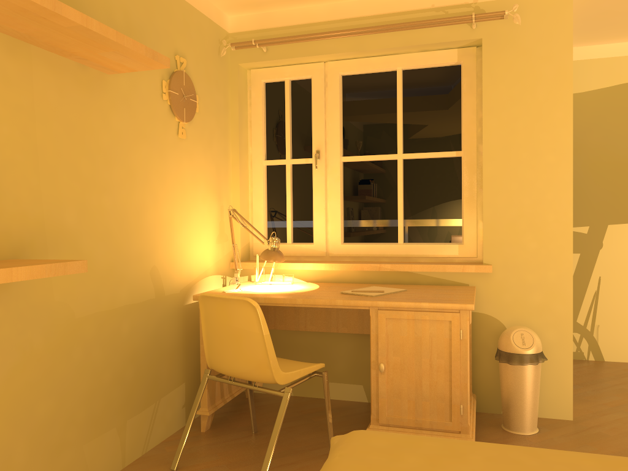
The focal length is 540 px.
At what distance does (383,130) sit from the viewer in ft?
11.0

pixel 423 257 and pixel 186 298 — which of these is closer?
pixel 186 298

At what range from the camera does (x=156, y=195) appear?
2.68m

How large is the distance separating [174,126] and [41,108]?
0.90m

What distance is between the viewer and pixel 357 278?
3271 mm

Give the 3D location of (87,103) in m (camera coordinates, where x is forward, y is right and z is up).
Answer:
(2.22, -0.92, 0.54)

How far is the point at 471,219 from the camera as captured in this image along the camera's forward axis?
10.5 feet

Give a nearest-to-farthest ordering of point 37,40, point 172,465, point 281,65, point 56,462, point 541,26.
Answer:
point 37,40 → point 56,462 → point 172,465 → point 541,26 → point 281,65

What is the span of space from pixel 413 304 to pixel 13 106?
177 cm

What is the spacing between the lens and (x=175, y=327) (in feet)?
9.32

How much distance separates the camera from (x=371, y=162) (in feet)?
11.1

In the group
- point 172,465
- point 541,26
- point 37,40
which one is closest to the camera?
point 37,40

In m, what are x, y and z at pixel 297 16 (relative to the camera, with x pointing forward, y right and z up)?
(3.34, -0.10, 1.34)

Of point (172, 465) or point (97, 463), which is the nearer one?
point (97, 463)

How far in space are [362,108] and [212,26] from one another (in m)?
1.03

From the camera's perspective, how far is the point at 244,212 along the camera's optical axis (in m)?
3.55

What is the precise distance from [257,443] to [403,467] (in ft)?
4.56

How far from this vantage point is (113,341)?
7.75 ft

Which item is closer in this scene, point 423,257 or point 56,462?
point 56,462

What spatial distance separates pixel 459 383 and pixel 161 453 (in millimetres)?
1430

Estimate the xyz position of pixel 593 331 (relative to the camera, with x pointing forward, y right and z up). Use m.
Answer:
(4.17, 2.15, -0.74)

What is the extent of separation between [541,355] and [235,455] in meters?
1.59

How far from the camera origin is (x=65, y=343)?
2095 millimetres
